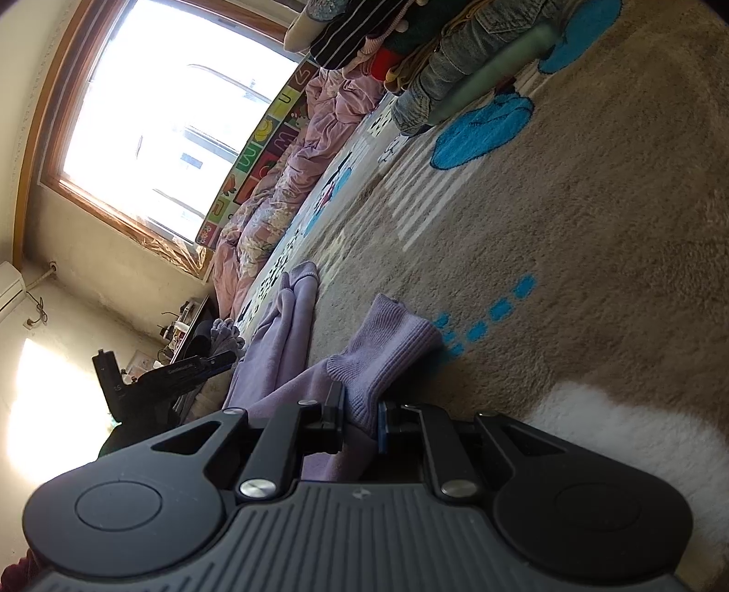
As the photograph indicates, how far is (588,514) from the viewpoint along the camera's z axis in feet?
0.134

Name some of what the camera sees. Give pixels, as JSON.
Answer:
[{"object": "window", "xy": [156, 112]}]

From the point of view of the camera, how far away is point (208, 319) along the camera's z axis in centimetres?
211.9

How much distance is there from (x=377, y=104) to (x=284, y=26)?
2.726ft

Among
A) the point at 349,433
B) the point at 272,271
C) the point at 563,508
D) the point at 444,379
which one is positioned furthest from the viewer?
the point at 272,271

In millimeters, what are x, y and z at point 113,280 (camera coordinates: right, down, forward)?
(-1819, -127, 2008)

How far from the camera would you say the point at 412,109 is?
0.309 meters

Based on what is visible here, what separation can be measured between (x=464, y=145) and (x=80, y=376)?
8.225 ft

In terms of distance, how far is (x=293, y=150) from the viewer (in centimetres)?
153.0

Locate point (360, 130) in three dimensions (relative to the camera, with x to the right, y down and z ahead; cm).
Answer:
(-1.2, -54.9, 104.4)

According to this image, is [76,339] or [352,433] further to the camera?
[76,339]

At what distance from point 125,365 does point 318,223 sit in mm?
2166

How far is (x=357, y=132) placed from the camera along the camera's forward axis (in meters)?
1.161

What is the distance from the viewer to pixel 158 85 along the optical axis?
145.3 cm

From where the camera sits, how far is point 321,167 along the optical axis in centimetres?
135.3

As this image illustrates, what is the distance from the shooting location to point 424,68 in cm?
27.4

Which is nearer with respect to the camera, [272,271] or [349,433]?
[349,433]

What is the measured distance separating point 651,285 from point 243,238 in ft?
5.570
